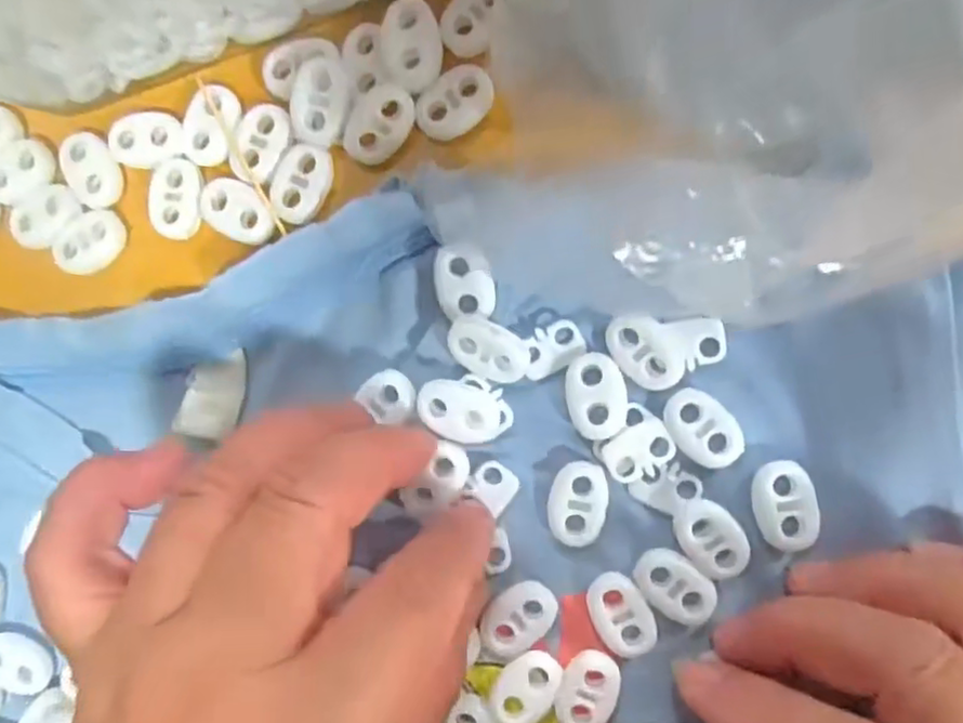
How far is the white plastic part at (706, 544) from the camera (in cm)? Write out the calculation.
Edges: (683, 504), (740, 573)
Physical span ~ 2.3 cm
Span in pixels = sqrt((740 - 683)**2 + (573 - 504)**2) = 89 px
Focal length ~ 700 px
Distance from the camera = focal length * physical span / span in pixels = 700 * 2.3 / 89 = 18.1 cm
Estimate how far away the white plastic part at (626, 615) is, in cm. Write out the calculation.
Edges: (598, 576), (646, 653)
Physical span ~ 2.4 cm
Span in pixels = sqrt((646 - 598)**2 + (653 - 576)**2) = 91 px
Distance from the camera = focal length * physical span / span in pixels = 700 * 2.4 / 91 = 18.5 cm
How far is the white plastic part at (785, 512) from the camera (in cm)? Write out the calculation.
Edges: (786, 460), (786, 552)
Physical span ~ 2.3 cm
Span in pixels = 552 - 460 = 92 px
Distance from the camera = focal length * physical span / span in pixels = 700 * 2.3 / 92 = 17.5 cm
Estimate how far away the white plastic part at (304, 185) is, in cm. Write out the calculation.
Edges: (300, 143), (300, 225)
Physical span ~ 2.2 cm
Span in pixels = 225 - 143 = 82 px
Distance from the camera = focal length * physical span / span in pixels = 700 * 2.2 / 82 = 18.8 cm
